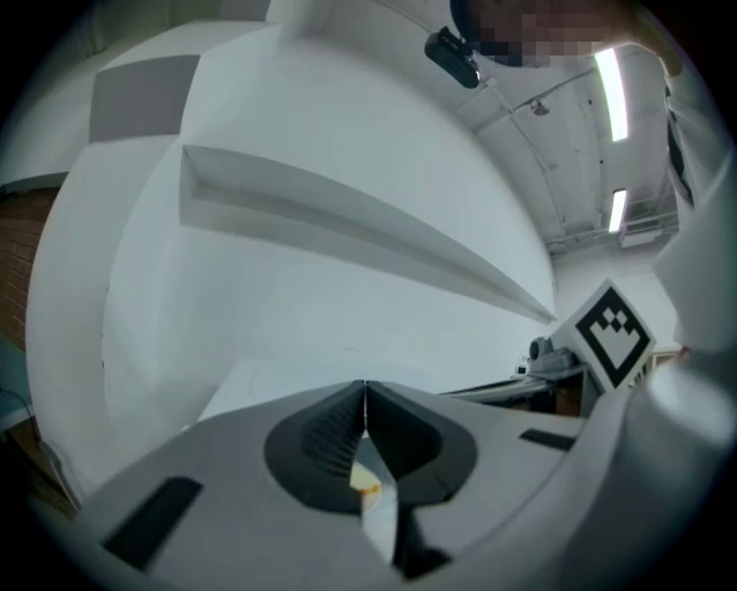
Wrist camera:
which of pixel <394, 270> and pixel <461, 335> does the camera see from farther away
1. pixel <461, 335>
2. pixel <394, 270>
1
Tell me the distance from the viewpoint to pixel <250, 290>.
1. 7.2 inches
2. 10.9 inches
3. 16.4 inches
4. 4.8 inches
3
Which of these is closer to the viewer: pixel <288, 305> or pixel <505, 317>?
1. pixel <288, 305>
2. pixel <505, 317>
1
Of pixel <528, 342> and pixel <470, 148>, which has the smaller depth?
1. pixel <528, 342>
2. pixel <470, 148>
2
